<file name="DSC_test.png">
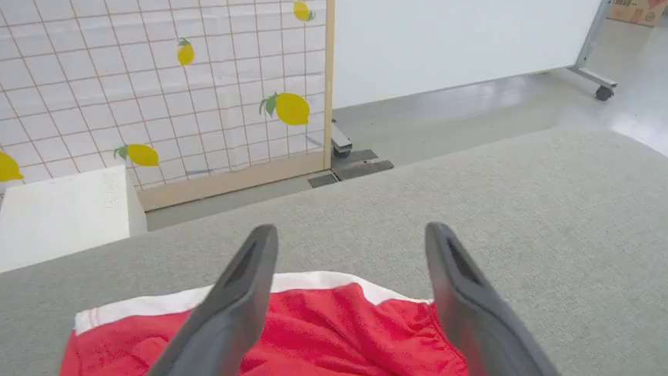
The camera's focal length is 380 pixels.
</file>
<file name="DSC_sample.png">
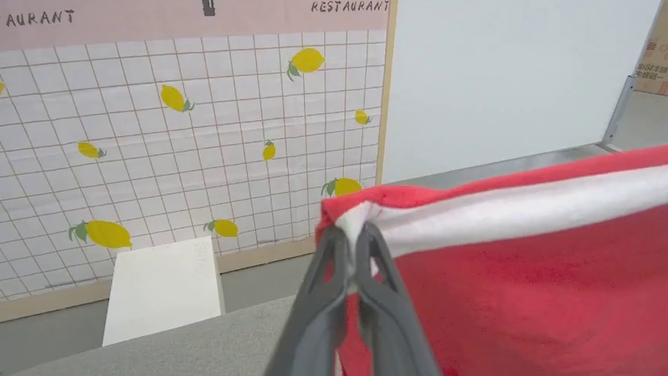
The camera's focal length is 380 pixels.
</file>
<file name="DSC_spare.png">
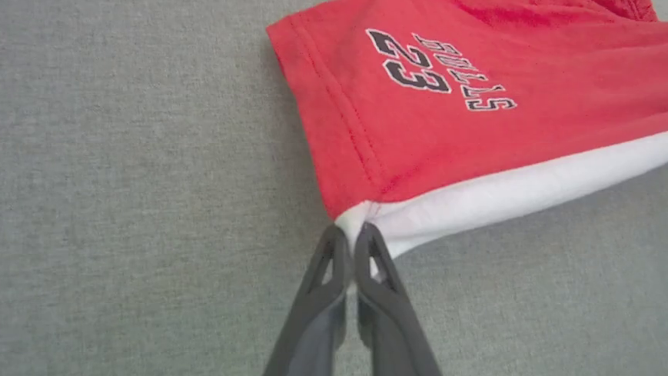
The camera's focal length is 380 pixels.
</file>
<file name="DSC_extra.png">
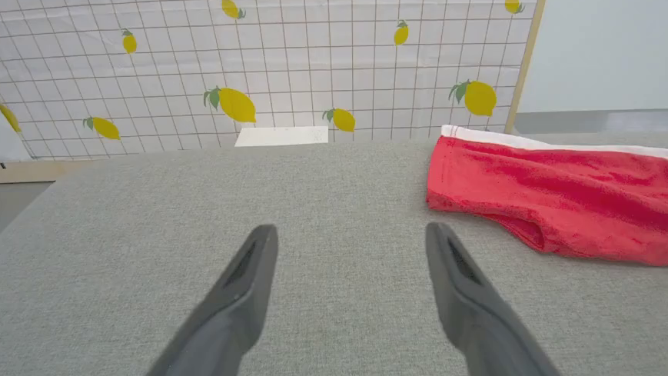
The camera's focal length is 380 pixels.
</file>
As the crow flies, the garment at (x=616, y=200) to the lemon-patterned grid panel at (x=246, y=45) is 766 mm.
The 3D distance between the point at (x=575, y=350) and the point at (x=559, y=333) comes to 12 mm.
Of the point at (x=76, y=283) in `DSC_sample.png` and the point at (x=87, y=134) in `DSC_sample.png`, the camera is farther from the point at (x=76, y=283) in `DSC_sample.png`.
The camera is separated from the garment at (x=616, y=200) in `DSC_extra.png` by 278 mm.
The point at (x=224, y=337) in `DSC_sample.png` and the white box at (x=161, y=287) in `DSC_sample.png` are 425 mm apart.
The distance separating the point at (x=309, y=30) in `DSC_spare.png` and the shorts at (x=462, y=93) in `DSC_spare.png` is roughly 81 mm.
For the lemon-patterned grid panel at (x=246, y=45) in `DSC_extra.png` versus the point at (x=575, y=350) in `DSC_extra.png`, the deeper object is the lemon-patterned grid panel at (x=246, y=45) in `DSC_extra.png`.
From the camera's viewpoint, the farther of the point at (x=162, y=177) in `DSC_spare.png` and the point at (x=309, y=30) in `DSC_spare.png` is the point at (x=309, y=30) in `DSC_spare.png`.
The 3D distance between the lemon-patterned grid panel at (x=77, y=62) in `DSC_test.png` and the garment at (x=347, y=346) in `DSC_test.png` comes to 690 mm.
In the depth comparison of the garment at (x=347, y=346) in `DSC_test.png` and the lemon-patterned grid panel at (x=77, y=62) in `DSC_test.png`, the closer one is the garment.
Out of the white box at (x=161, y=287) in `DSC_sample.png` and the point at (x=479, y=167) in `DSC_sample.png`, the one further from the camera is the point at (x=479, y=167) in `DSC_sample.png`.
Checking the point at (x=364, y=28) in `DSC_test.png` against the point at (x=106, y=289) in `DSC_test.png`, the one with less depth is the point at (x=106, y=289) in `DSC_test.png`.
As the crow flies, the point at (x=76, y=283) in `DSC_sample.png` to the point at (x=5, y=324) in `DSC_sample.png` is 202 mm.
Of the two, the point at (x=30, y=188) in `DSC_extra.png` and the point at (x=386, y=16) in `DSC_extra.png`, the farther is the point at (x=30, y=188) in `DSC_extra.png`.
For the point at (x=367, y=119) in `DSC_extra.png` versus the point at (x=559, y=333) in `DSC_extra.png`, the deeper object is the point at (x=367, y=119) in `DSC_extra.png`.
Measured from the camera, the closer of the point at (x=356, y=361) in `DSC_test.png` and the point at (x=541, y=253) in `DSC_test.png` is the point at (x=356, y=361) in `DSC_test.png`.
